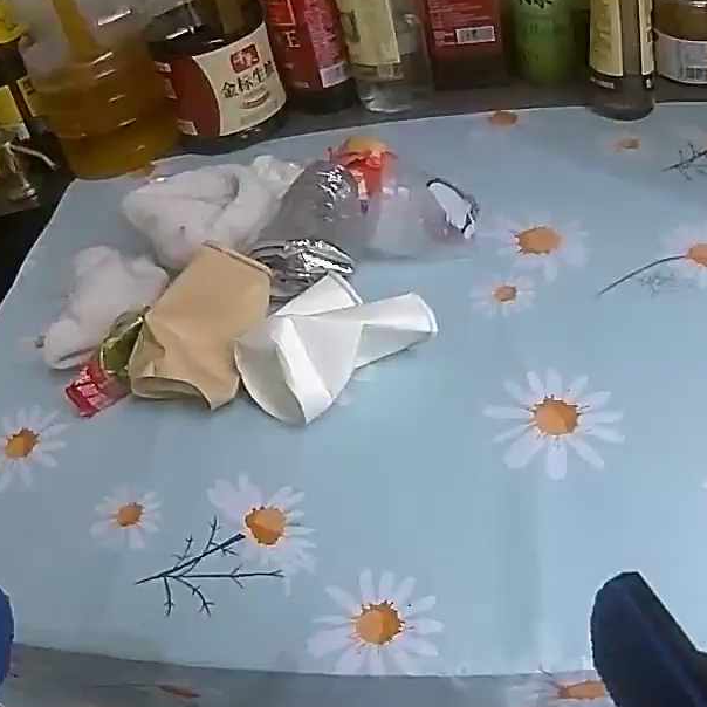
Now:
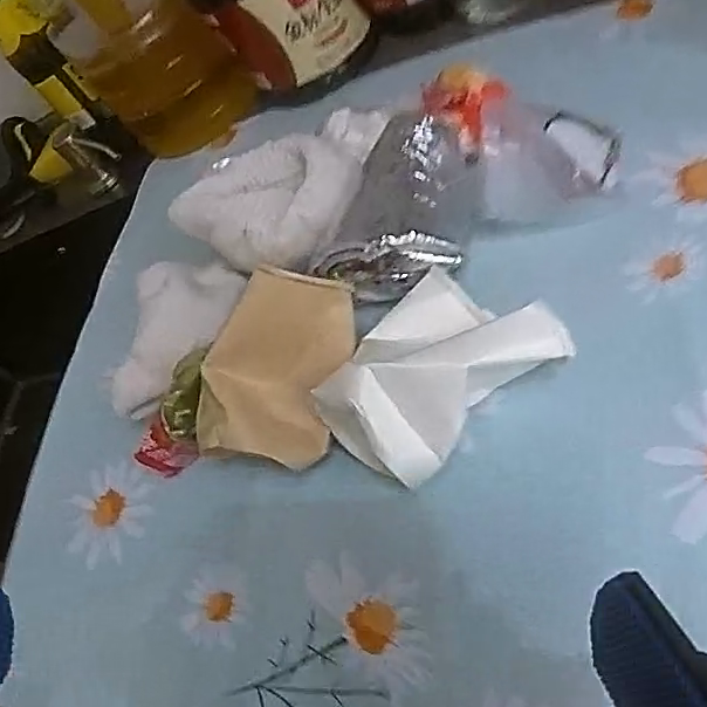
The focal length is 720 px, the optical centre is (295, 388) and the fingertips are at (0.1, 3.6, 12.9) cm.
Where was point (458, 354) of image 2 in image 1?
[356, 318]
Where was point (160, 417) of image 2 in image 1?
[96, 359]
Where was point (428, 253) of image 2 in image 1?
[328, 261]
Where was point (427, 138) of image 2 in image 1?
[338, 181]
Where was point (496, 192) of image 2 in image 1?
[384, 227]
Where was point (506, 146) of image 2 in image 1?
[399, 191]
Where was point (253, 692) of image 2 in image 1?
[159, 580]
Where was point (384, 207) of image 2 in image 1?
[299, 223]
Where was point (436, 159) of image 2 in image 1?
[342, 196]
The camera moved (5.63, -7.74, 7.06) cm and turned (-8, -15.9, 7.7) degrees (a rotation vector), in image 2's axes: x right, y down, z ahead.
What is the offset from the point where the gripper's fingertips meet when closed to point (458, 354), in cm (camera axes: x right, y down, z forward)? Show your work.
Same point in image 1: (356, 318)
Lens distortion: small
With the camera's turn undone = (356, 318) rotated by (8, 15.9, -7.7) degrees = (553, 184)
Disparity in y = 184 - 354 = -170 px
Pixels from centre = 184 - 388 = -204 px
Depth = (focal length * move down - pixels from centre * move ahead) / disparity = (720 * (-7.74) - (-204) * 7.06) / (-170) = (-5572.8 - (-1440.24)) / (-170) = -4132.56 / (-170) = 24.3 cm
Right of the camera = (x - centre x) * depth / focal length = (458 - 295) * 24.3 / 720 = 5.5 cm
Down from the camera = (y - centre y) * depth / focal length = (354 - 388) * 24.3 / 720 = -1.1 cm
From the fingertips = (right, down, depth) - fingertips = (5.5, -1.1, 24.3) - (0.1, 3.6, 12.9) = (5.4, -4.7, 11.4) cm
Between the fingers? no
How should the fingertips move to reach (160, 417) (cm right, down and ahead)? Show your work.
Same point in image 1: (96, 359)
Lens distortion: small
With the camera's turn undone = (96, 359) rotated by (8, 15.9, -7.7) degrees = (290, 273)
Disparity in y = 273 - 417 = -144 px
Pixels from centre = 273 - 388 = -115 px
Depth = (focal length * move down - pixels from centre * move ahead) / disparity = (720 * (-7.74) - (-115) * 7.06) / (-144) = (-5572.8 - (-811.9)) / (-144) = -4760.9 / (-144) = 33.1 cm
Right of the camera = (x - centre x) * depth / focal length = (160 - 295) * 33.1 / 720 = -6.2 cm
Down from the camera = (y - centre y) * depth / focal length = (417 - 388) * 33.1 / 720 = 1.3 cm
From the fingertips = (right, down, depth) - fingertips = (-6.2, 1.3, 33.1) - (0.1, 3.6, 12.9) = (-6.3, -2.3, 20.2) cm
Between the fingers? no
